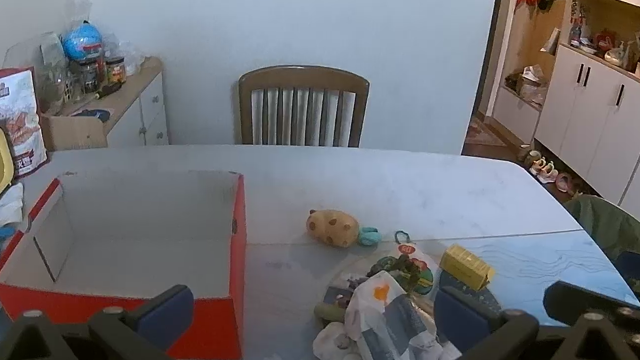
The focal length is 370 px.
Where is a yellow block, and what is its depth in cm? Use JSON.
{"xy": [466, 267], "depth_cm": 47.1}
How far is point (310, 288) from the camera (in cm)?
46.2
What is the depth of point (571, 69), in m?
2.030
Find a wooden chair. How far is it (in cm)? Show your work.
Pixel: (304, 108)
Endpoints: (237, 104), (366, 107)
Size in the image = sqrt((366 - 237)^2 + (107 - 104)^2) = 129 px
Physical size: about 44.7 cm
Depth = focal length * physical size / size in the image = 370 * 44.7 / 129 = 128.2 cm
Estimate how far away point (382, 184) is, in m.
0.679
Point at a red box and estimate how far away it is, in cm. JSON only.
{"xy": [215, 321], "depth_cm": 31.9}
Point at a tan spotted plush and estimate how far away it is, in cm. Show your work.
Pixel: (331, 227)
Endpoints: (306, 222), (359, 233)
Size in the image = sqrt((359 - 306)^2 + (233 - 222)^2) = 54 px
Physical size: about 7.5 cm
Depth = focal length * physical size / size in the image = 370 * 7.5 / 54 = 51.4 cm
